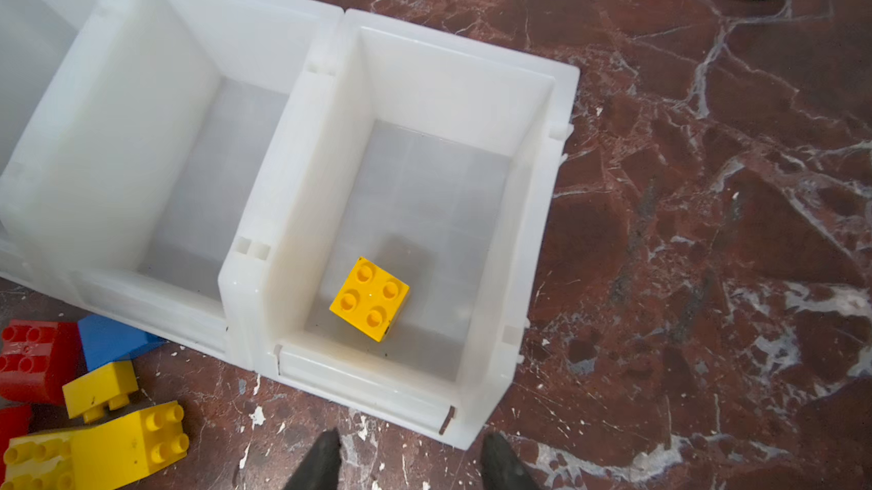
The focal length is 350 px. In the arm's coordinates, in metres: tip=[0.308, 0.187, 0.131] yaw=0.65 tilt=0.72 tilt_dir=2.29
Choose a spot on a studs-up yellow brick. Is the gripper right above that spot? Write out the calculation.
Studs-up yellow brick: pixel (369, 300)
Where the gripper would land: (411, 400)
Gap right in the image: about -0.022 m
Gap up in the image: about 0.046 m
Image right, in the arm's axes = (cos(yaw), sin(yaw)) = (cos(0.65), sin(0.65)) = (0.796, 0.605)
Image up, in the arm's axes = (-sin(yaw), cos(yaw)) = (-0.605, 0.796)
Move = gap right * image right + gap up * image up = -0.022 * (0.796, 0.605) + 0.046 * (-0.605, 0.796) = (-0.045, 0.023) m
Goal = tip + move = (0.308, 0.187) + (-0.045, 0.023) = (0.263, 0.210) m
Length of the move = sqrt((-0.045)^2 + 0.023^2) = 0.051 m
Lined up (within 0.02 m)? 0.051 >= 0.02, so no
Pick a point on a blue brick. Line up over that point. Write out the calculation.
Blue brick: pixel (112, 342)
Where the gripper would land: (411, 400)
Gap right in the image: about -0.184 m
Gap up in the image: about 0.026 m
Image right, in the arm's axes = (cos(yaw), sin(yaw)) = (cos(0.65), sin(0.65)) = (0.796, 0.605)
Image up, in the arm's axes = (-sin(yaw), cos(yaw)) = (-0.605, 0.796)
Move = gap right * image right + gap up * image up = -0.184 * (0.796, 0.605) + 0.026 * (-0.605, 0.796) = (-0.162, -0.091) m
Goal = tip + move = (0.308, 0.187) + (-0.162, -0.091) = (0.146, 0.096) m
Length of the move = sqrt((-0.162)^2 + (-0.091)^2) = 0.186 m
Lined up to begin with (within 0.02 m)? 0.186 >= 0.02, so no
